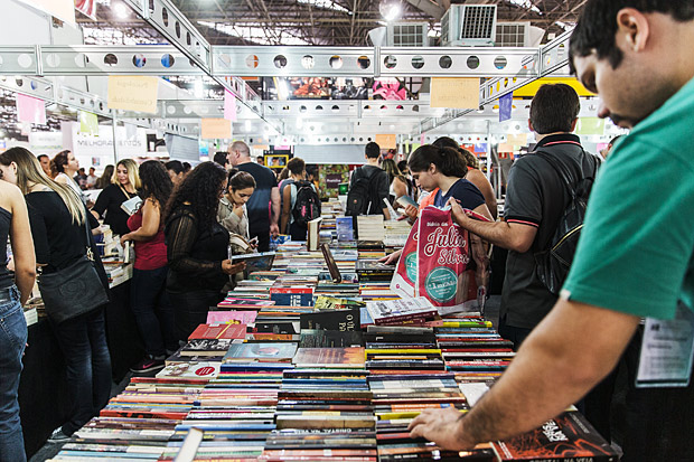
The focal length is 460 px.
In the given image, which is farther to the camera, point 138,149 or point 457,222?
point 138,149

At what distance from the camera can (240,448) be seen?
1085 mm

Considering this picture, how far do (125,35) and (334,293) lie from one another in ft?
63.8

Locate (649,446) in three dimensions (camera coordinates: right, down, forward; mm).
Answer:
(1351, 964, 2043)

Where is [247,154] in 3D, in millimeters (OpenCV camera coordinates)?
(-1177, -905, 5441)

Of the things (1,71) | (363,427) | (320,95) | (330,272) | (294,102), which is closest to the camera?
(363,427)

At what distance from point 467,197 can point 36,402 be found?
2.80 metres

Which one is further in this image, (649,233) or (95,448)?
(95,448)

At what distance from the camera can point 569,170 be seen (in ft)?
6.32

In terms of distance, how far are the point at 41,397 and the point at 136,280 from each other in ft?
3.92

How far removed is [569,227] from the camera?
6.15 ft

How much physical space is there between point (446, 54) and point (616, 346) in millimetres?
3055

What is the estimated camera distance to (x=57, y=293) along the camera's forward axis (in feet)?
8.39

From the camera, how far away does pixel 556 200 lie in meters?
1.92

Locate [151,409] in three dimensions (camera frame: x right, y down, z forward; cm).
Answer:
(-57, 52, 133)

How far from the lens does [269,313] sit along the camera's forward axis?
2025 millimetres

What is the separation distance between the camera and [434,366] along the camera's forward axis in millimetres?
1431

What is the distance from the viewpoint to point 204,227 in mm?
3154

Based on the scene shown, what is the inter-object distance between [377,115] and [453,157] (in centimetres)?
439

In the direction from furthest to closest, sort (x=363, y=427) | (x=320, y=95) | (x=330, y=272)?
(x=320, y=95), (x=330, y=272), (x=363, y=427)

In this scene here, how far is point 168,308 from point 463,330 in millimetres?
3010

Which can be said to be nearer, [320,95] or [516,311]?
[516,311]

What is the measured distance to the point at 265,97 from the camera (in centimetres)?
1012
